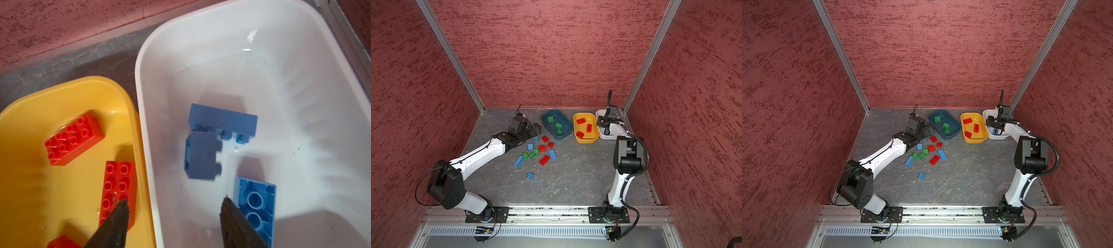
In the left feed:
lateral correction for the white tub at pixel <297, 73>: right
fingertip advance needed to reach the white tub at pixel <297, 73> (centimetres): 10.5
